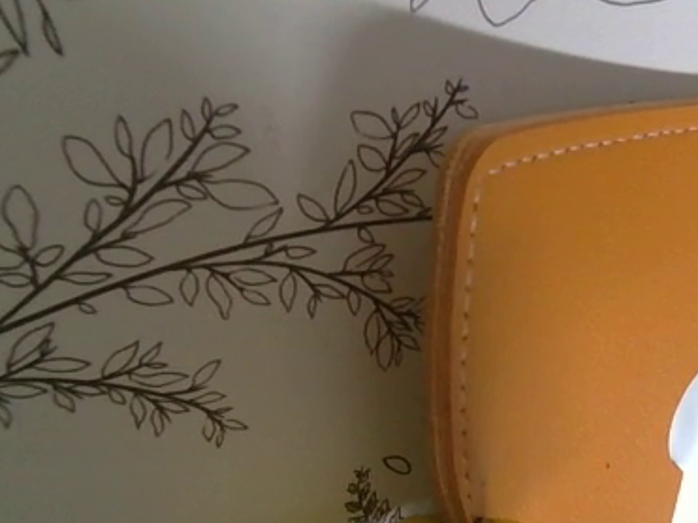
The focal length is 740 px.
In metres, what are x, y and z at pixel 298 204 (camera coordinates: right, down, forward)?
(-0.005, -0.006, 0.080)

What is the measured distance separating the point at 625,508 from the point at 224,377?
69 millimetres

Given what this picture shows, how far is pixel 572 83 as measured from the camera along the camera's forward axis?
0.087 meters

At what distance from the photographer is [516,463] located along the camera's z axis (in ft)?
0.313

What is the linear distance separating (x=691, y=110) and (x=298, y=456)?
0.067 meters

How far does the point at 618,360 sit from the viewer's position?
9.9 centimetres

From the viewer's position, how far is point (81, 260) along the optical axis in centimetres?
7.4

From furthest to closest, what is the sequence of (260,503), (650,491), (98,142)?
(650,491)
(260,503)
(98,142)

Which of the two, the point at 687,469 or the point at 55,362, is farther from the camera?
the point at 687,469

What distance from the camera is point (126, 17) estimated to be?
6.7 centimetres

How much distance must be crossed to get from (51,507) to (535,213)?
62 millimetres

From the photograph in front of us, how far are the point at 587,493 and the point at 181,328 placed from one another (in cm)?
6.5

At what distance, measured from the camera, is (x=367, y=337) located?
9.0 cm

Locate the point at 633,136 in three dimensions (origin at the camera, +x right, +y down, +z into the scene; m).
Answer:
(0.035, -0.015, 0.086)

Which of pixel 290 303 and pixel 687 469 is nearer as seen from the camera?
pixel 290 303

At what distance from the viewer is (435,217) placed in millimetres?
86

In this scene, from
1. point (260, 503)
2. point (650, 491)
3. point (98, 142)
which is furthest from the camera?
point (650, 491)

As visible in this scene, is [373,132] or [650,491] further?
[650,491]

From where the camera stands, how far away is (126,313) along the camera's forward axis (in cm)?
7.7

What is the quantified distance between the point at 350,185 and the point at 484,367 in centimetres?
2.7

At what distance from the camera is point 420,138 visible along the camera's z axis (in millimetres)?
82

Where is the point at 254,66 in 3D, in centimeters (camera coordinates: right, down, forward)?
(-0.9, -1.9, 7.3)

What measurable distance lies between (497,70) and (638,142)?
0.79 inches
